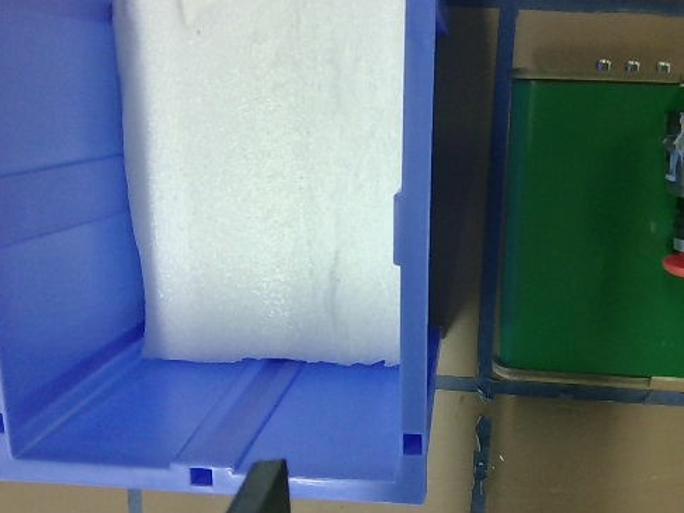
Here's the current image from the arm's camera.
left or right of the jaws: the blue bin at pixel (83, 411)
Left.
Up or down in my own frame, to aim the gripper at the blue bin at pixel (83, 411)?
Down.
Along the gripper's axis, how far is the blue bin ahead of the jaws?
17.5 cm.
